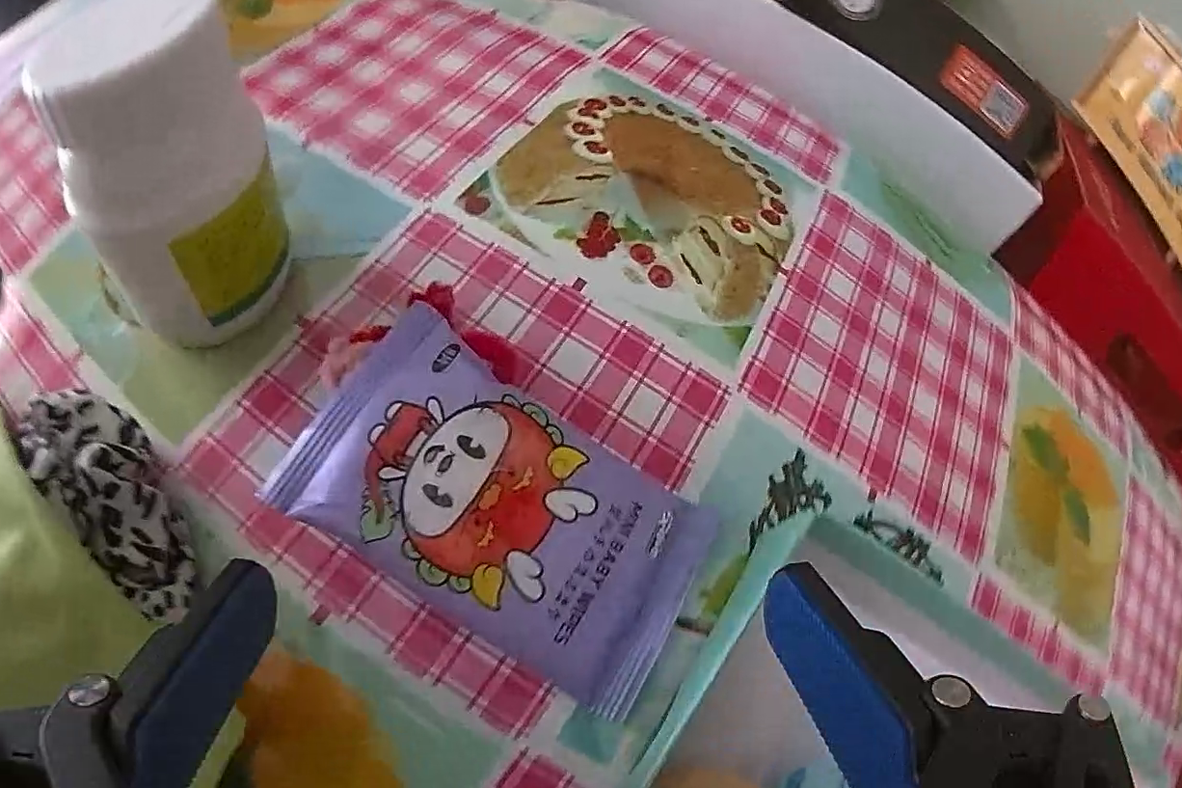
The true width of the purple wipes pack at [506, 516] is 5 centimeters.
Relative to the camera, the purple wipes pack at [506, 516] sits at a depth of 14 centimeters.
